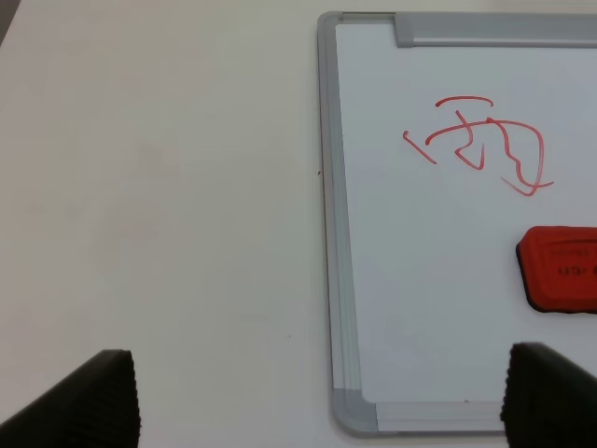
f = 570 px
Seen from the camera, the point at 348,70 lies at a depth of 50.6 cm.
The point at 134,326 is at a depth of 36.1 cm.
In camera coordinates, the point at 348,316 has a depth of 36.8 cm.
